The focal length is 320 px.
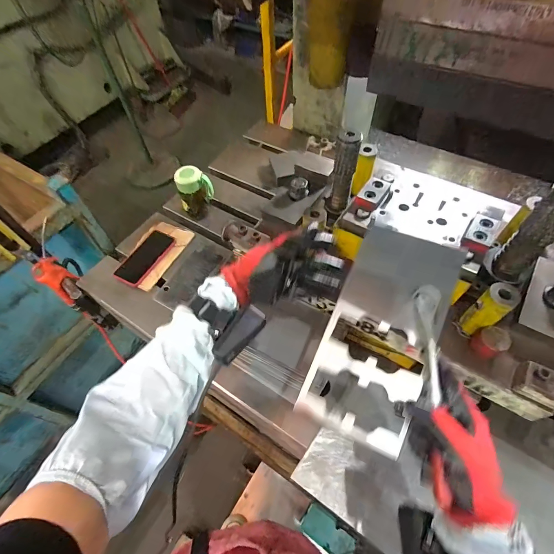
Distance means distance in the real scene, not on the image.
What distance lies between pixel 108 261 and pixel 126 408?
0.617 metres

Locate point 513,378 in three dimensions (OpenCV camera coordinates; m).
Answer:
(0.352, 0.155, 0.473)

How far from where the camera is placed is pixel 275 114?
1.255 m

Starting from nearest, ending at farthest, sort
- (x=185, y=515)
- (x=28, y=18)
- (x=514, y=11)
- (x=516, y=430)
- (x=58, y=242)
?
(x=514, y=11) → (x=516, y=430) → (x=58, y=242) → (x=185, y=515) → (x=28, y=18)

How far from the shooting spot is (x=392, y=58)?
1.165 feet

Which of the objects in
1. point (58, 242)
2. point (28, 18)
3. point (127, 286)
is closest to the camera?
point (127, 286)

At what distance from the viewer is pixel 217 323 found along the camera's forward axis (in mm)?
351

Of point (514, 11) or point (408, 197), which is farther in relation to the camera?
point (408, 197)

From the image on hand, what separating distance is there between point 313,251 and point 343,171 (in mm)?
197

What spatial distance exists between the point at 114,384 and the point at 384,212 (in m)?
0.478

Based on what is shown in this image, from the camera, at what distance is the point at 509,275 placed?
521 mm

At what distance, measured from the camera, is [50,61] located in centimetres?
214.5

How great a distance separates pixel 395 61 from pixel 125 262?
27.33 inches

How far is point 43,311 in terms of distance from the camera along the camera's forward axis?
3.232 feet

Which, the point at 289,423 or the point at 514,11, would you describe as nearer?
the point at 514,11

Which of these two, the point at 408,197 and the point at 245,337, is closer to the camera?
the point at 245,337

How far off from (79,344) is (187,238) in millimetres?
763

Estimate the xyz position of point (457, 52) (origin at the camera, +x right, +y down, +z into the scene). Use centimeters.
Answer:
(16.9, -20.8, 32.6)

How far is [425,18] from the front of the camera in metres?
0.319

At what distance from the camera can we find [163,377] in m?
0.321

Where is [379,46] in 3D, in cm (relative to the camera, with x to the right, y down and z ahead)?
(10.5, -23.6, 35.7)

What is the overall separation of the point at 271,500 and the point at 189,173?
119.7 cm

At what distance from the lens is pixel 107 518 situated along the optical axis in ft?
0.750
